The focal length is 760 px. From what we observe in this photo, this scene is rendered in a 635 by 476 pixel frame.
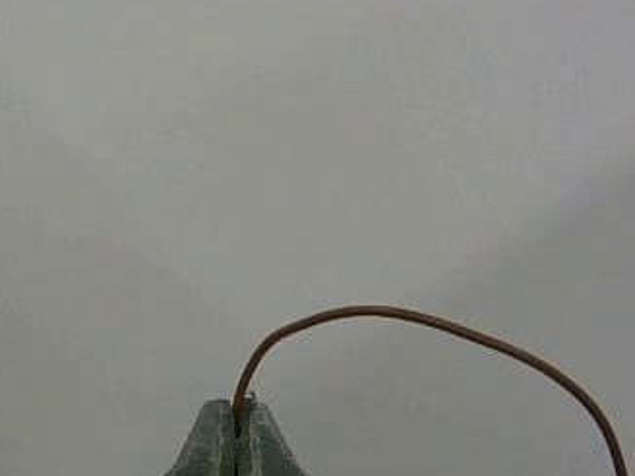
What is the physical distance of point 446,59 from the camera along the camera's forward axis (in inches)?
18.95

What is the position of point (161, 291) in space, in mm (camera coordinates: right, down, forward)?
(-112, 38, 537)

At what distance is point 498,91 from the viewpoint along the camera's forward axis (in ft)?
1.587

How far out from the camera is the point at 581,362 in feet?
1.712

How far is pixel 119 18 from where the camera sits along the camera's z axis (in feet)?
1.619

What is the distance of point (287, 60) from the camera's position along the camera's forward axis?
19.30 inches

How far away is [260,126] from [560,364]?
0.845ft

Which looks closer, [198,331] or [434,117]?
[434,117]

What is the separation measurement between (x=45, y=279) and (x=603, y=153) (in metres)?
0.386

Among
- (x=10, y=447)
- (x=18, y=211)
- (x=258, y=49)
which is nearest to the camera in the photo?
(x=258, y=49)

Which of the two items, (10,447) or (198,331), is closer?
(198,331)

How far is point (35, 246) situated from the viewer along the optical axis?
0.537 m

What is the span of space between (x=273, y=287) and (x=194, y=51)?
16.4 centimetres

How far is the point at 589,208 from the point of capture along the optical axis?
0.497m

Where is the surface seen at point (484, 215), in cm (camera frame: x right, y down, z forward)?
(10.7, -1.3, 50.3)

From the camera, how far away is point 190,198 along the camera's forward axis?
51.8 cm

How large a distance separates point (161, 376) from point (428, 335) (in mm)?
198

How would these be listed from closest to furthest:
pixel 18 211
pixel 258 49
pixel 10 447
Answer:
pixel 258 49, pixel 18 211, pixel 10 447

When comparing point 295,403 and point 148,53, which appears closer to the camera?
point 148,53

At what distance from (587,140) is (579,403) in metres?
0.179

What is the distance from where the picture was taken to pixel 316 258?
1.710 feet

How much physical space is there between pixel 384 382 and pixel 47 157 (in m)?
0.284

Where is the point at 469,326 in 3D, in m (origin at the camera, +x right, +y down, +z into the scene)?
(0.103, 0.061, 0.523)
